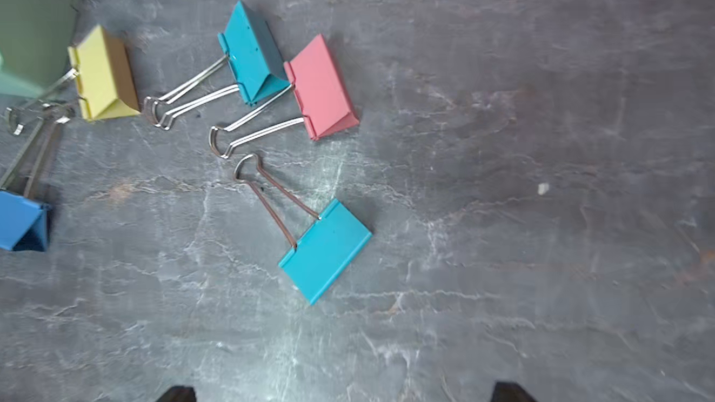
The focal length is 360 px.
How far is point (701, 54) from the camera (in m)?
0.22
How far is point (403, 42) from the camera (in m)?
0.24
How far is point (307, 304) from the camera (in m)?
0.23
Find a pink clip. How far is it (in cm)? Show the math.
Pixel: (322, 88)
Edges: (303, 50), (335, 132)
Span in the image = sqrt((335 - 303)^2 + (132 - 50)^2) = 88 px
Physical span ≈ 5.4 cm
Distance = focal length * physical span / span in the image = 360 * 5.4 / 88 = 22.1 cm
